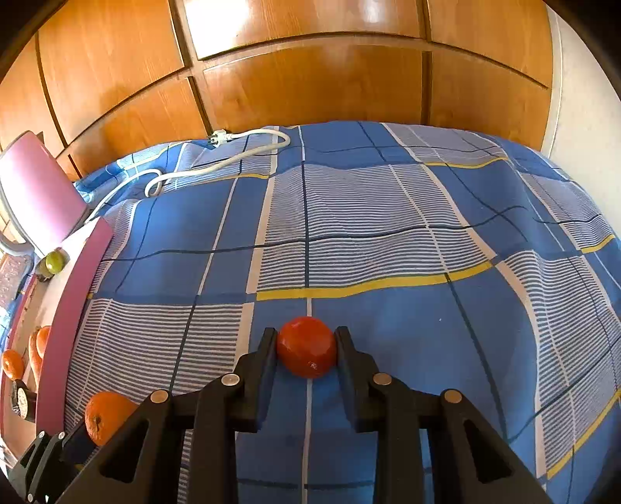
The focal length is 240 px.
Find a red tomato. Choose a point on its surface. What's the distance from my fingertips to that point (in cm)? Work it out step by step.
Where the fingertips would meet: at (307, 335), depth ≈ 12.9 cm
Red tomato: at (305, 343), depth ≈ 10.4 cm
Ahead = object depth − fingertip depth = 10.4 − 12.9 = -2.5 cm
Right of the fingertips ≈ -0.1 cm
Down from the fingertips ≈ -0.3 cm
Total distance = √(ahead² + right² + down²) = √((-2.5)² + (-0.1)² + (-0.3)²) = 2.5 cm
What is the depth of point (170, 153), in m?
0.334
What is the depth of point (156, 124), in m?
0.319
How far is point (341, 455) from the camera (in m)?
0.082
